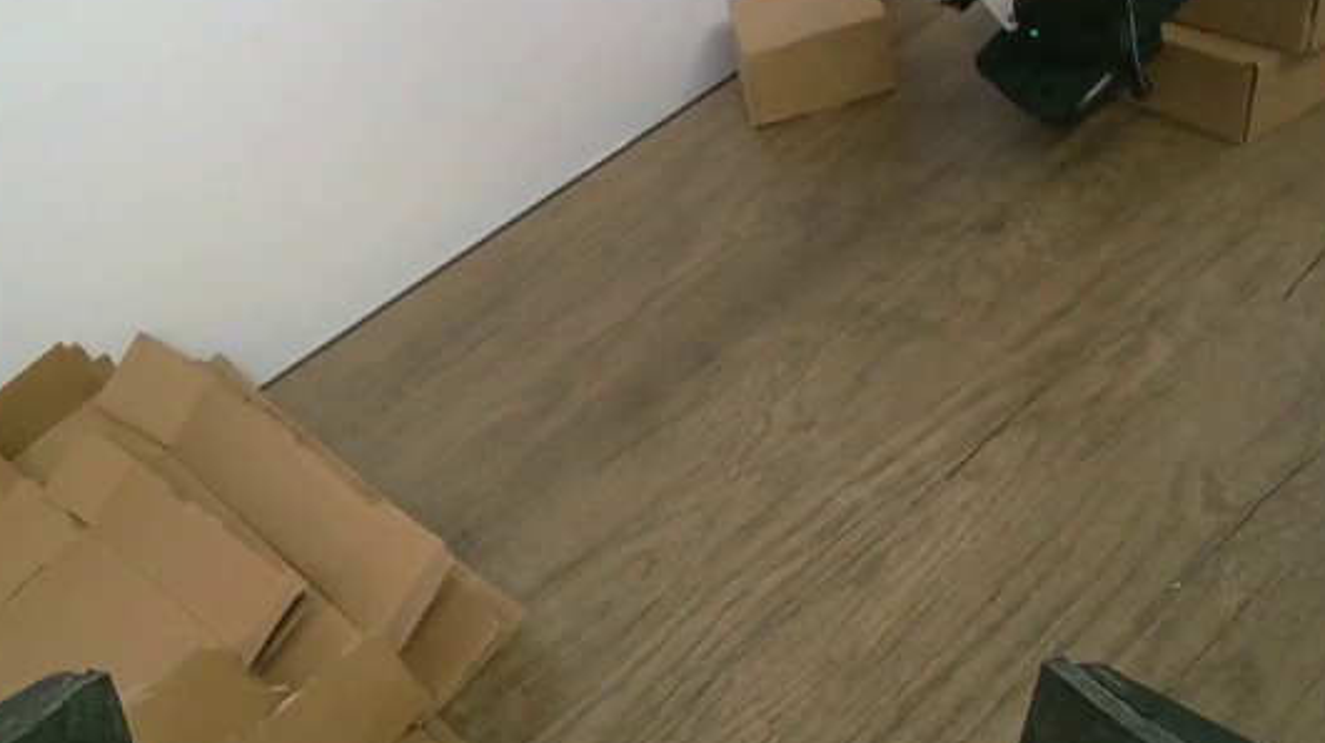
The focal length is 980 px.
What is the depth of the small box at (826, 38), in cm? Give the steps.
Actual span ~ 10.4 cm
Edge pixels: (742, 60), (887, 23)
Span in pixels = sqrt((887 - 742)**2 + (60 - 23)**2) = 150 px
Distance = focal length * actual span / span in pixels = 980 * 10.4 / 150 = 67.9 cm
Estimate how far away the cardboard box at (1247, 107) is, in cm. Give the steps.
Actual span ~ 5.2 cm
Edge pixels: (1246, 141), (1250, 46)
Span in pixels = sqrt((1250 - 1246)**2 + (141 - 46)**2) = 95 px
Distance = focal length * actual span / span in pixels = 980 * 5.2 / 95 = 53.6 cm
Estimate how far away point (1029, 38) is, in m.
0.549
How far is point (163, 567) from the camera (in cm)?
52.4
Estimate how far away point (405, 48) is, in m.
0.680
